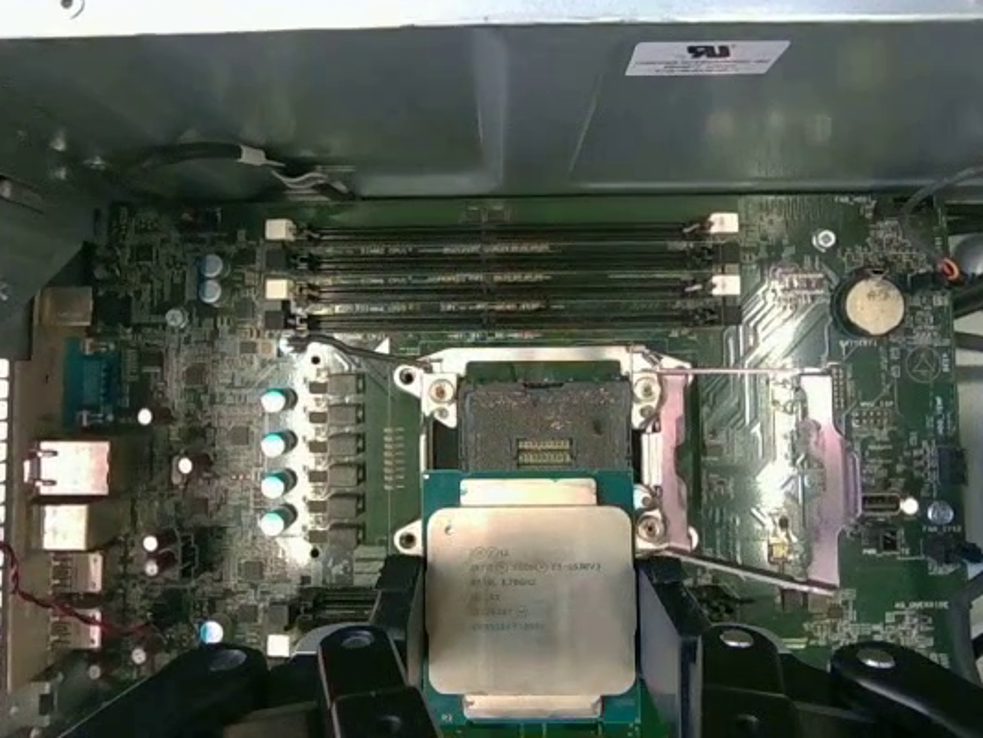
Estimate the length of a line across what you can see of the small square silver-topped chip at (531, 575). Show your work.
Real size ≈ 3.9 cm
Edges: (531, 507), (531, 694)
Apparent size = 694 − 507 = 187 px
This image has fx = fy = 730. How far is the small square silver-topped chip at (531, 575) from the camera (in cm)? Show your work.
Distance from the camera = focal length × real size ÷ apparent size = 730 × 3.9 ÷ 187 = 15.2 cm
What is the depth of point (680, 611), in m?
0.125
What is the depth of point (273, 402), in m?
0.246
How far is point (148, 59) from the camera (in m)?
0.143
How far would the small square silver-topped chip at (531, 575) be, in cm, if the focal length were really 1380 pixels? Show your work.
Distance from the camera = focal length × real size ÷ apparent size = 1380 × 3.9 ÷ 187 = 28.8 cm
